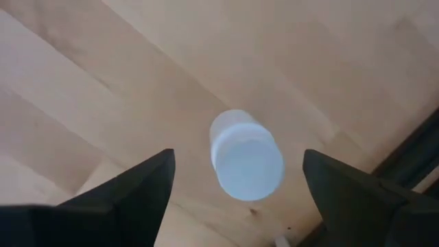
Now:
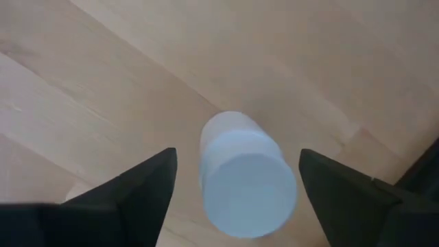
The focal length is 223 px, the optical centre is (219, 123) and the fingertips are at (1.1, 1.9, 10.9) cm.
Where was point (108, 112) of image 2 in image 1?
[135, 103]
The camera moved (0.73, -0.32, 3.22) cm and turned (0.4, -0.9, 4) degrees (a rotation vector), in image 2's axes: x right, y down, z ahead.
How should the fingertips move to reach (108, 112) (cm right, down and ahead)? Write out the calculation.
Match in image 1: (135, 103)
Lens distortion: small
With the camera's turn undone = (135, 103) rotated by (-0.4, 0.9, -4) degrees = (138, 110)
Parallax in x = 138 - 108 = 30 px
Pixels from centre = 138 - 219 = -81 px
Depth = (focal length · move right - pixels from centre · move ahead) / parallax = (223 · 0.73 - (-81) · 3.22) / 30 = (162.79 - (-260.82)) / 30 = 423.61 / 30 = 14.1 cm
Right of the camera = (x - centre x) · depth / focal length = (108 - 219) · 14.1 / 223 = -7.0 cm
Down from the camera = (y - centre y) · depth / focal length = (112 - 123) · 14.1 / 223 = -0.7 cm
Offset = (right, down, depth) - fingertips = (-7.0, -0.7, 14.1) - (1.1, 1.9, 10.9) = (-8.1, -2.6, 3.2) cm
Would the fingertips close on that exact spot? no
